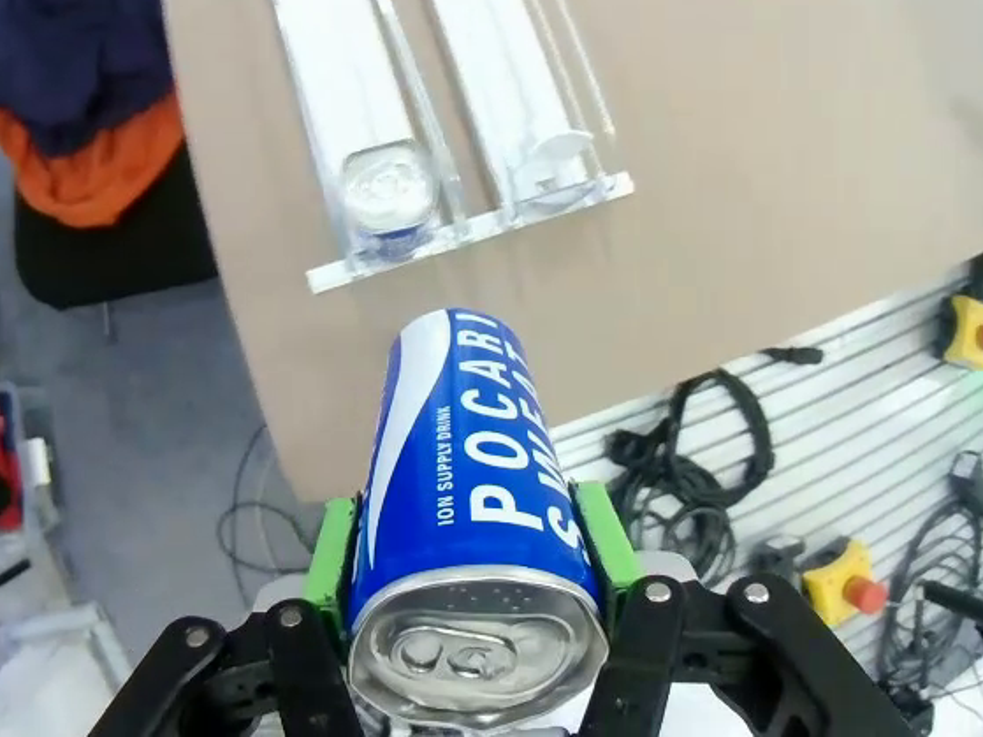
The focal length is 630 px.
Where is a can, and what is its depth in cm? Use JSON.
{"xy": [475, 627], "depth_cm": 10.3}
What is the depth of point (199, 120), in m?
0.442
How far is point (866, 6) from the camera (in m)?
0.479
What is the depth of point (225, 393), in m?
1.342
